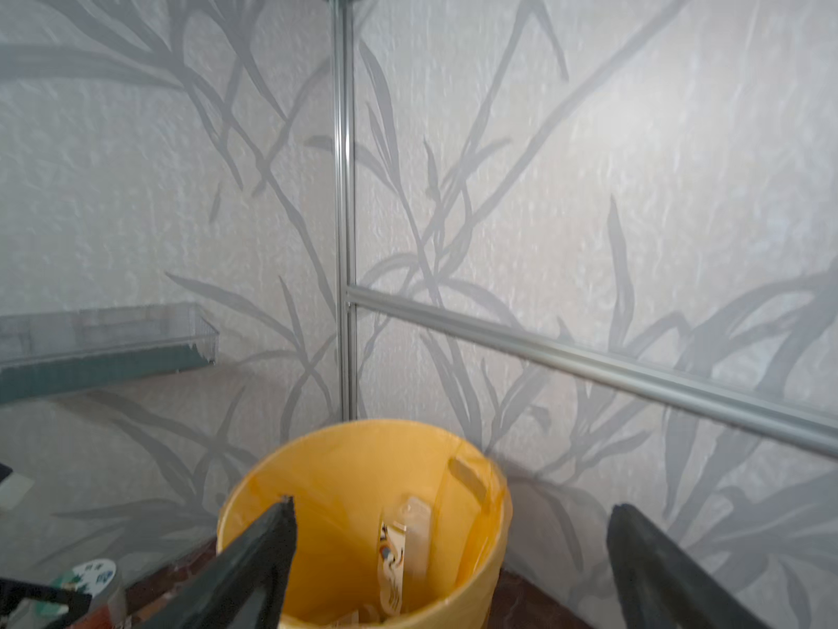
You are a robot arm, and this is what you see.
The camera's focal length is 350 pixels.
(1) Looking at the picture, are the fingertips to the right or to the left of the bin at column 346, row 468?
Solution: right
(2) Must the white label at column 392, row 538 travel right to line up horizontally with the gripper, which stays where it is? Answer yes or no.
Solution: yes
